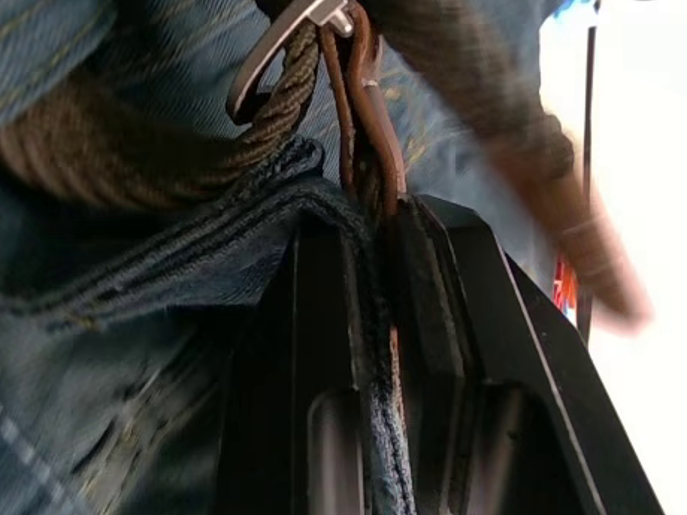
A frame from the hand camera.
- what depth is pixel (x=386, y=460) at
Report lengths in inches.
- 3.3 inches.
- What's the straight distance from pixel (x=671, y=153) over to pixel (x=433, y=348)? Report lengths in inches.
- 24.5 inches.
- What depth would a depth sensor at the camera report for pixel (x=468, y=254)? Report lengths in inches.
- 2.9 inches.
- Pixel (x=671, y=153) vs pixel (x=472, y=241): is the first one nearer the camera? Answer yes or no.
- No.
